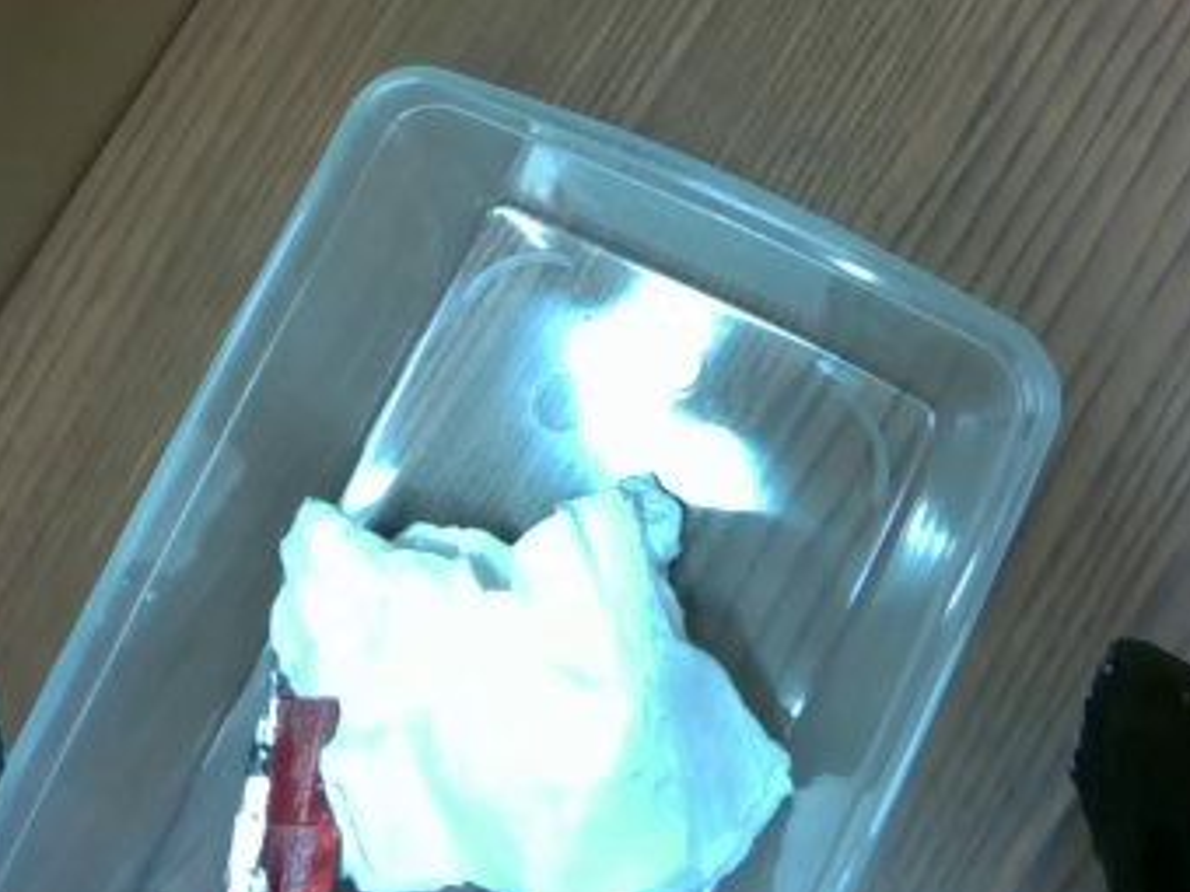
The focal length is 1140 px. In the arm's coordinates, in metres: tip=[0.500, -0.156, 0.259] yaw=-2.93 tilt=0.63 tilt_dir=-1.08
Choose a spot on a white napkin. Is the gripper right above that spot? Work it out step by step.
White napkin: at (554, 760)
Going straight down, the gripper lands at: (703, 544)
Offset right in the picture ≈ -0.039 m
Offset up in the picture ≈ -0.058 m
Picture right, in the arm's axes = (cos(yaw), sin(yaw)) = (cos(-2.93), sin(-2.93)) = (-0.978, -0.210)
Picture up, in the arm's axes = (-sin(yaw), cos(yaw)) = (0.210, -0.978)
Move = offset right × picture right + offset up × picture up = -0.039 × (-0.978, -0.210) + (-0.058) × (0.210, -0.978) = (0.026, 0.065) m
Target = tip + move = (0.500, -0.156) + (0.026, 0.065) = (0.526, -0.091) m
Distance to move = √(0.026² + 0.065²) = 0.070 m
Lined up (within 0.02 m)? 0.070 ≥ 0.02, so no
